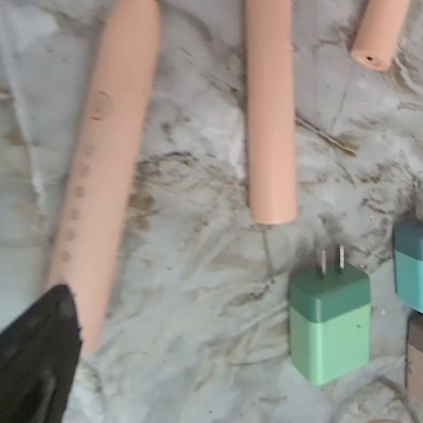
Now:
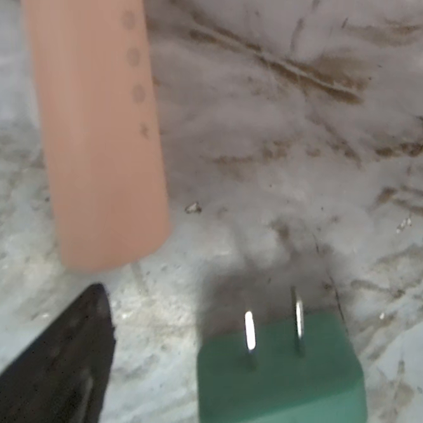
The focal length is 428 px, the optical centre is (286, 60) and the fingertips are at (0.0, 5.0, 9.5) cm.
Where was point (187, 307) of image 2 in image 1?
[284, 259]
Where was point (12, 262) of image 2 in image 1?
[214, 233]
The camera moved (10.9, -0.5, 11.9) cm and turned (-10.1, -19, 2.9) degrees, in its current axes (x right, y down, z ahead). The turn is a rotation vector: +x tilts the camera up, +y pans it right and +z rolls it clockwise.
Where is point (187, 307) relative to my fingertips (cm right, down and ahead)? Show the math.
Same point in image 1: (284, 259)
Lens distortion: small
Without the rotation = (284, 259) rotated by (10.1, 19, -2.9) degrees = (435, 178)
Shift in x = 435 - 187 = 248 px
Pixels from centre = 435 - 286 = 149 px
Depth = (focal length * move right - pixels from centre * move ahead) / shift = (428 * 10.9 - 149 * 11.9) / 248 = (4665.2 - 1773.1) / 248 = 2892.1 / 248 = 11.7 cm
Right of the camera: about -2.7 cm
Down from the camera: about 6.3 cm
Offset = (right, down, depth) - fingertips = (-2.7, 6.3, 11.7) - (0.0, 5.0, 9.5) = (-2.7, 1.3, 2.2) cm
Between the fingers? no
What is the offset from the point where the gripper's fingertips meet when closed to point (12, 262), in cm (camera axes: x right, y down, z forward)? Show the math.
Same point in image 1: (214, 233)
Lens distortion: small
Without the rotation = (214, 233) rotated by (10.1, 19, -2.9) degrees = (364, 150)
Shift in x = 364 - 12 = 352 px
Pixels from centre = 364 - 286 = 78 px
Depth = (focal length * move right - pixels from centre * move ahead) / shift = (428 * 10.9 - 78 * 11.9) / 352 = (4665.2 - 928.2) / 352 = 3737 / 352 = 10.6 cm
Right of the camera: about -6.8 cm
Down from the camera: about 4.7 cm
Offset = (right, down, depth) - fingertips = (-6.8, 4.7, 10.6) - (0.0, 5.0, 9.5) = (-6.8, -0.3, 1.1) cm
Between the fingers? no
